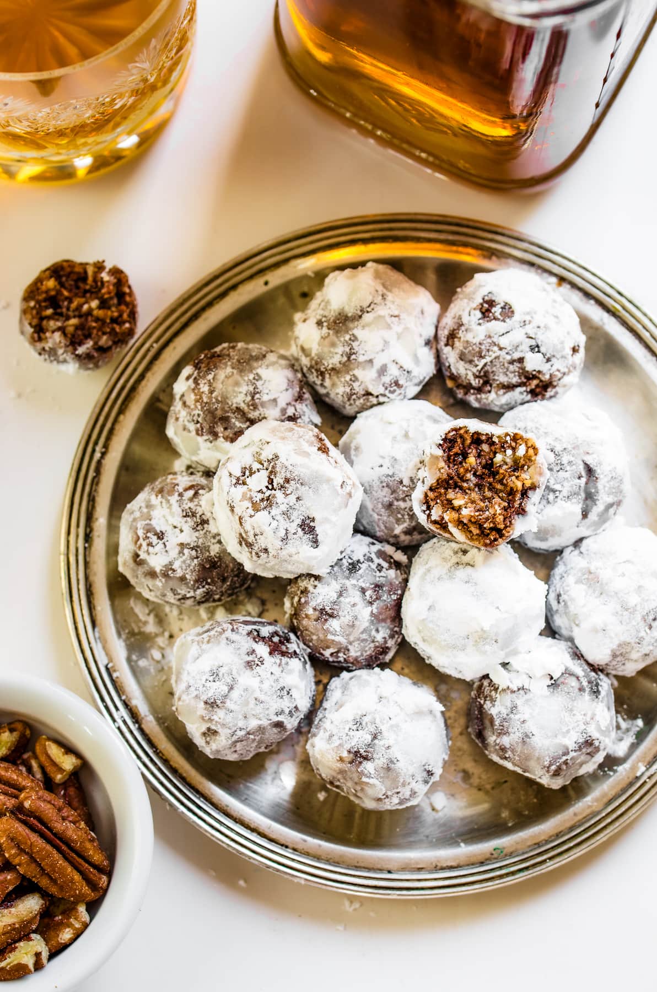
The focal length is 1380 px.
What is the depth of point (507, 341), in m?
0.316
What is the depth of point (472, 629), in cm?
30.7
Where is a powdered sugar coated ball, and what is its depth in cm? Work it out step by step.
Location: (286, 500)
Opposite edges: (272, 421), (298, 573)
Span in pixels = sqrt((298 - 272)^2 + (573 - 421)^2) = 154 px
True span: about 3.4 cm
Distance from the camera = focal length * true span / span in pixels = 1380 * 3.4 / 154 = 30.5 cm
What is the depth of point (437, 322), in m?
0.333
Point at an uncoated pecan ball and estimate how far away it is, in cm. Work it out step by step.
Location: (79, 313)
Opposite edges: (20, 324), (136, 302)
Span in pixels = sqrt((136 - 20)^2 + (324 - 302)^2) = 118 px
True span: about 2.9 cm
Distance from the camera = focal length * true span / span in pixels = 1380 * 2.9 / 118 = 33.9 cm
